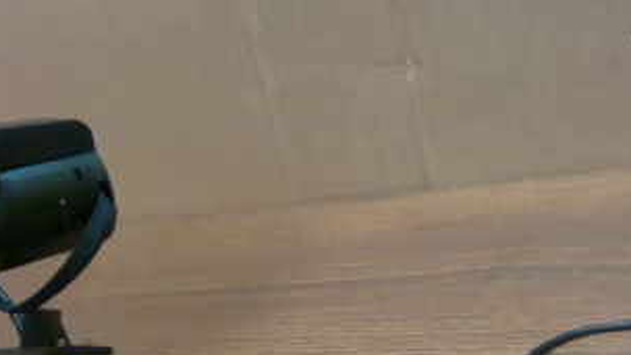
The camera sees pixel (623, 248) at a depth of 470 millimeters.
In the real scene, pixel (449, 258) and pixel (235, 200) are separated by 296 millimeters, point to point.
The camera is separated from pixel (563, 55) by 568 millimeters.
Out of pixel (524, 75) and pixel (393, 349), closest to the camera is pixel (393, 349).
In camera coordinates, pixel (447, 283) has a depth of 492 millimeters.
